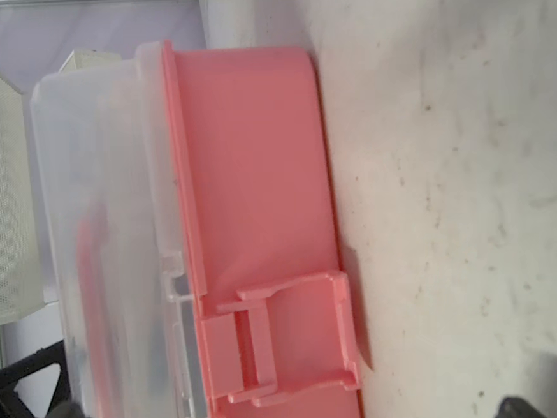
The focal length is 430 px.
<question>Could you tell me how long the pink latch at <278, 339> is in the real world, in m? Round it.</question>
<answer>Estimated 0.07 m.</answer>
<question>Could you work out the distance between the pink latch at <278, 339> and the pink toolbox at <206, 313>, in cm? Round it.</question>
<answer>Around 3 cm.</answer>
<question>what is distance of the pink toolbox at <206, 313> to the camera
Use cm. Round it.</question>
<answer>Depth: 19 cm.</answer>
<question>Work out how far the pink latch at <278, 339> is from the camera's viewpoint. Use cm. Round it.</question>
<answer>Roughly 19 cm.</answer>
